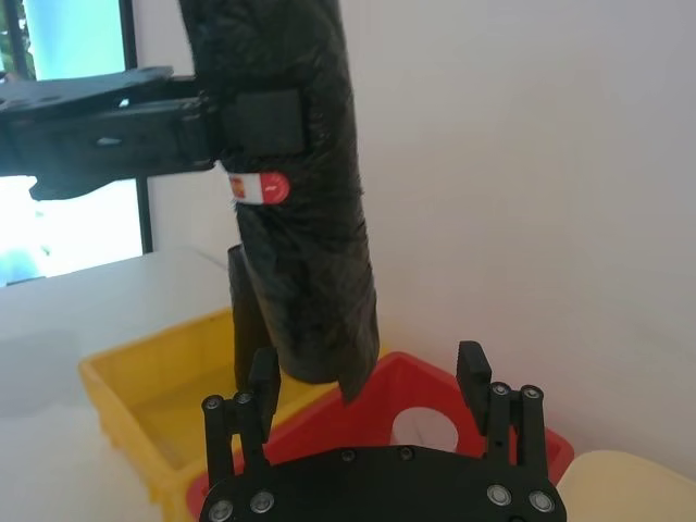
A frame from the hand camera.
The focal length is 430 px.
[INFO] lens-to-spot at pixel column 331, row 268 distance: 155 mm
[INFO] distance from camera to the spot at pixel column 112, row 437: 377 mm
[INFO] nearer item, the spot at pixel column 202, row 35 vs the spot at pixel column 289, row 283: the spot at pixel column 202, row 35
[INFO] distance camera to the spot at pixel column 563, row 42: 298 mm
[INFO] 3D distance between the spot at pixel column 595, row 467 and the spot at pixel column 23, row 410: 517 mm
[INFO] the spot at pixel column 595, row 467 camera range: 314 mm
